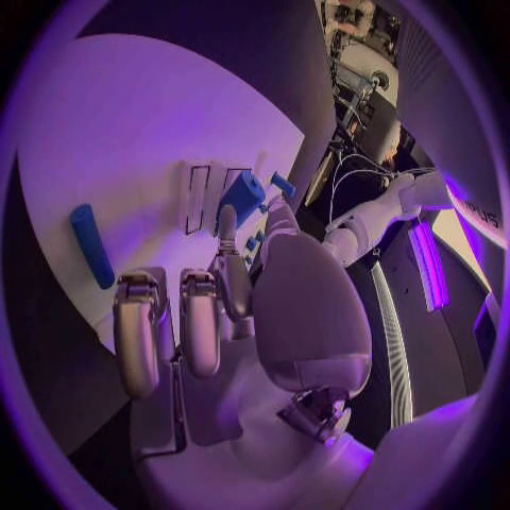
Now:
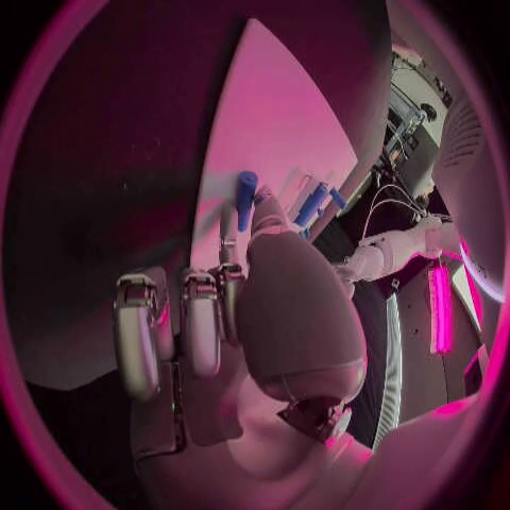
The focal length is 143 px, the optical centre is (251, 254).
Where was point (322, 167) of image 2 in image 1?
[239, 150]
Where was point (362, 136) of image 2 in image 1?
[300, 101]
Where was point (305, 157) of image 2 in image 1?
[190, 144]
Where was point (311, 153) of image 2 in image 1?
[201, 134]
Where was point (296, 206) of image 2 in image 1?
[207, 215]
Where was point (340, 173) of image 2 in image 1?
[281, 154]
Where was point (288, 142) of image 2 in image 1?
[137, 136]
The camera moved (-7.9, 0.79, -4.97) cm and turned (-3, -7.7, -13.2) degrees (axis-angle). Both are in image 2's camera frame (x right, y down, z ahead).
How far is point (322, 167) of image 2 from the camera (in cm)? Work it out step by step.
In image 1: (239, 150)
Lens distortion: too large to triangulate
Depth by eye ≈ 18.4 cm
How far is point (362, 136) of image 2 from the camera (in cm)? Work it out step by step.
In image 1: (300, 101)
Lens distortion: too large to triangulate
Depth by eye ≈ 20.1 cm
